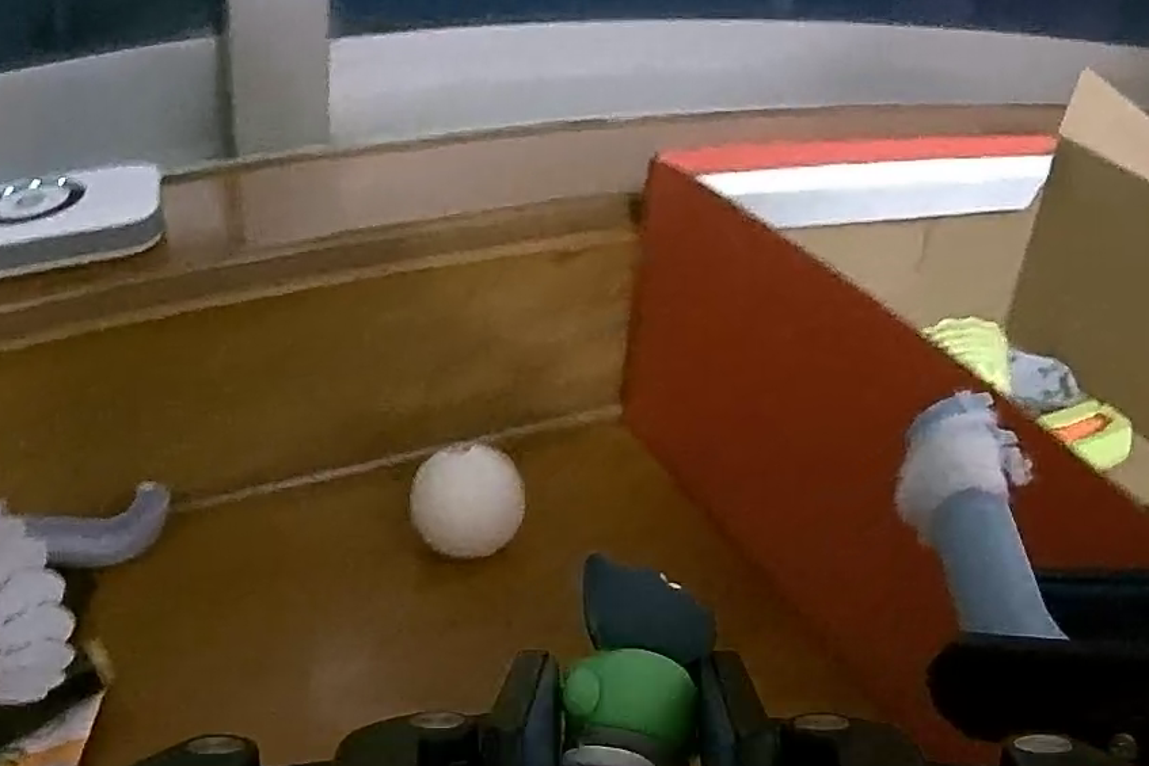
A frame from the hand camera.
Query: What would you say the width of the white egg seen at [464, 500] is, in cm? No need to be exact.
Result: It measures about 4 cm.
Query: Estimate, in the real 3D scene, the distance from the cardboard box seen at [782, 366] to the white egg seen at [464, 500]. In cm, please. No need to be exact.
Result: Roughly 12 cm in a straight line.
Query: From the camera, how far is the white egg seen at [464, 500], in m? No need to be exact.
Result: I'd estimate 0.34 m.
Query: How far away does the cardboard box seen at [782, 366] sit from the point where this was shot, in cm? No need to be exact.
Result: Roughly 33 cm.
